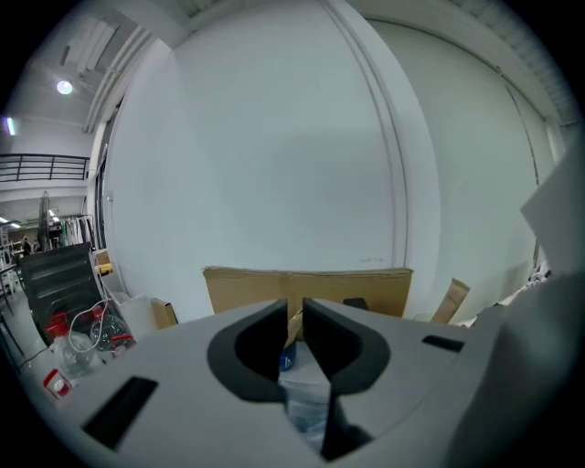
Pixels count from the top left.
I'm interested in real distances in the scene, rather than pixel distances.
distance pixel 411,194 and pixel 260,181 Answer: 382 mm
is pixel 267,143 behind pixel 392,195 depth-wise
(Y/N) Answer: Y
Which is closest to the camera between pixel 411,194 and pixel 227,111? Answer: Pixel 411,194
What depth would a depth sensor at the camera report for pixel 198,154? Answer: 377 mm
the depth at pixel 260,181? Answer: 348 mm
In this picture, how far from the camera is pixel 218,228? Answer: 394 mm
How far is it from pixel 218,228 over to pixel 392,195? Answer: 492 mm
